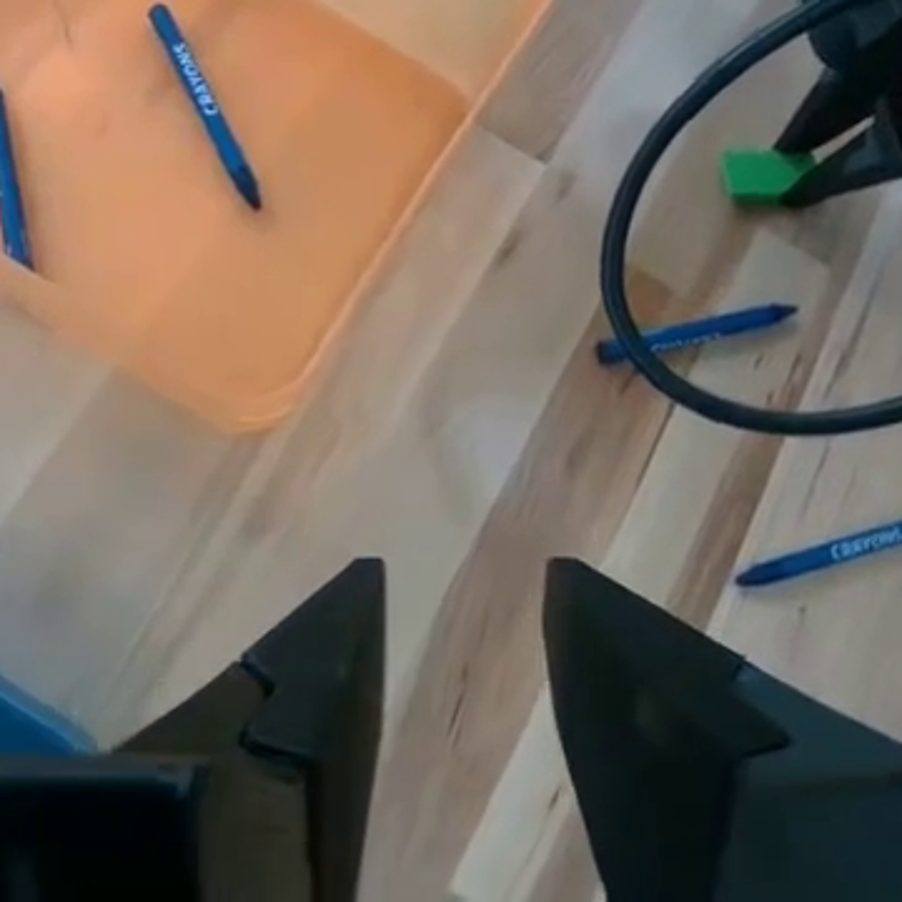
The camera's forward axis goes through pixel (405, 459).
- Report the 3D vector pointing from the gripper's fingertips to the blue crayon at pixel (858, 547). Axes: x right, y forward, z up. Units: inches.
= (6.2, 7.5, -0.5)
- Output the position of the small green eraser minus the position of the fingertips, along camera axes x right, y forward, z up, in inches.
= (5.4, 8.8, 5.4)
